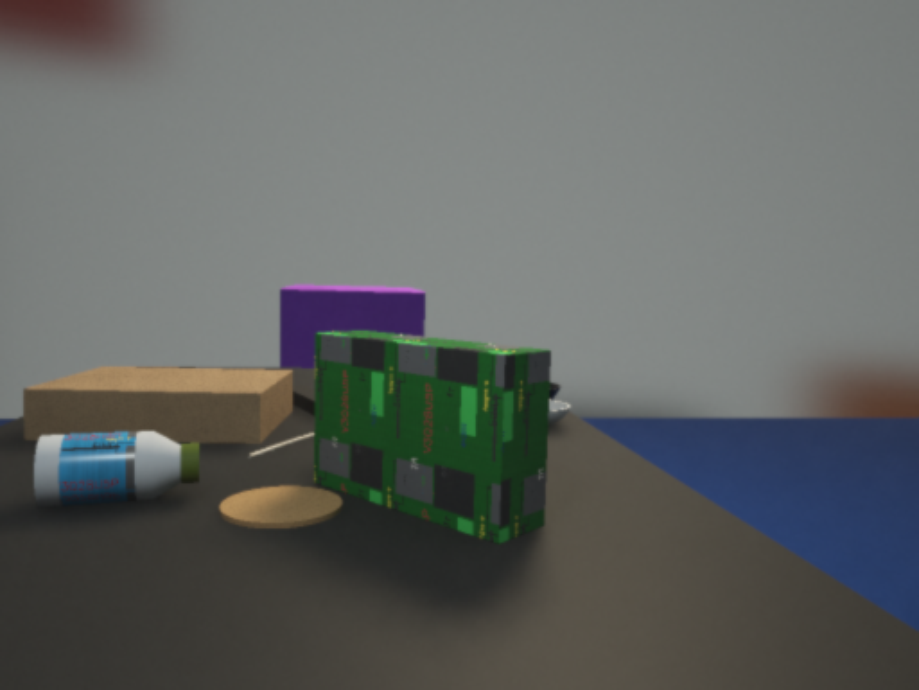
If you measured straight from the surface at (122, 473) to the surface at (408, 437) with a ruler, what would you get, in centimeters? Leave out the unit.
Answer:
20.4
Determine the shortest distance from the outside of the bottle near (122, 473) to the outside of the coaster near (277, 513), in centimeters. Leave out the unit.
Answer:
2.7
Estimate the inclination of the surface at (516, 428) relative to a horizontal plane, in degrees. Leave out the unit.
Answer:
90
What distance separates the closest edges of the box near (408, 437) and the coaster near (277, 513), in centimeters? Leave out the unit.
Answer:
1.3
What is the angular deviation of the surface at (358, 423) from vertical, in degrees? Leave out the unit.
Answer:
0
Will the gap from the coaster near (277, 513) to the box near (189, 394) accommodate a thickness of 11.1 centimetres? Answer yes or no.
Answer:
Yes.
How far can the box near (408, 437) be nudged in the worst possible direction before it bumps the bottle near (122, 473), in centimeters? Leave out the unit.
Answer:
8.9
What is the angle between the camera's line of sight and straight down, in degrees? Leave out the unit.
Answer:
85
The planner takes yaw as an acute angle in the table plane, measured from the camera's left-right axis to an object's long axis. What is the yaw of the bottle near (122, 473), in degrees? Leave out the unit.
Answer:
19
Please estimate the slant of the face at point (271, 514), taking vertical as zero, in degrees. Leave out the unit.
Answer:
89
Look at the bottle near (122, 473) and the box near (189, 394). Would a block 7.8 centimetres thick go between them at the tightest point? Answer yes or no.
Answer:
Yes.
